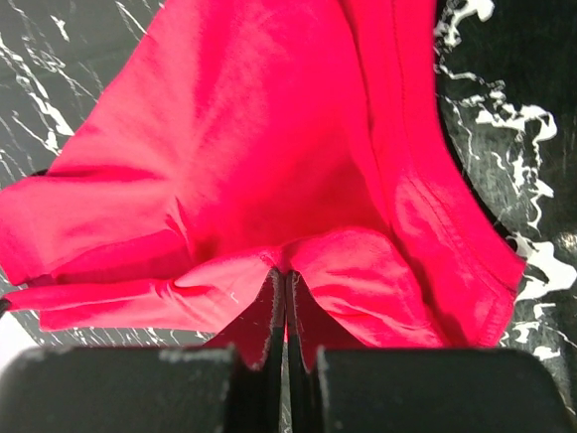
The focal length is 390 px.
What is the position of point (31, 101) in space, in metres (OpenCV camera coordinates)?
(-0.217, -0.097, 0.327)

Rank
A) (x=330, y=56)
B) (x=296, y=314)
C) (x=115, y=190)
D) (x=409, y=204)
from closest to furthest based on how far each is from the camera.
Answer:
(x=296, y=314), (x=330, y=56), (x=409, y=204), (x=115, y=190)

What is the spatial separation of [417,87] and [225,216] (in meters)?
0.158

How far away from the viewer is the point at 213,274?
0.298 metres

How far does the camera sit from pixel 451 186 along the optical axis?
0.191 meters

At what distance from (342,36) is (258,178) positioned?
0.329ft

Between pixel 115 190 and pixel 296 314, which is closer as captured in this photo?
pixel 296 314

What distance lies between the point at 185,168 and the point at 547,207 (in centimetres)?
21.4

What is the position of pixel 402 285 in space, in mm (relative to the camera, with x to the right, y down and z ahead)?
(69, 42, 232)

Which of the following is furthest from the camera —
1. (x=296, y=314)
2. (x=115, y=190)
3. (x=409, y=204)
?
(x=115, y=190)

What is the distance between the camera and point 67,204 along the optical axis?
0.366 m

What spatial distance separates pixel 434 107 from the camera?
0.176 metres

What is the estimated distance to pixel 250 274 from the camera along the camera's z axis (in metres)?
0.278

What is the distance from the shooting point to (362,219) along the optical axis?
9.07 inches

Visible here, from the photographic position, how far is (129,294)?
1.282ft

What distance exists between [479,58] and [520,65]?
1.6cm

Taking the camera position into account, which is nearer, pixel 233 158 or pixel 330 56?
pixel 330 56

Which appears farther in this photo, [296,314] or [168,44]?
[168,44]

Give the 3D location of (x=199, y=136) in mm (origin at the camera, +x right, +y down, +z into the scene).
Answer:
(-57, -51, 248)

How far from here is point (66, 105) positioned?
1.008 feet

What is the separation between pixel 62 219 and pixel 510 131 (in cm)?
39.7

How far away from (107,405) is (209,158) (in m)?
0.234

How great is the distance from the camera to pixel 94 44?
25.9 cm
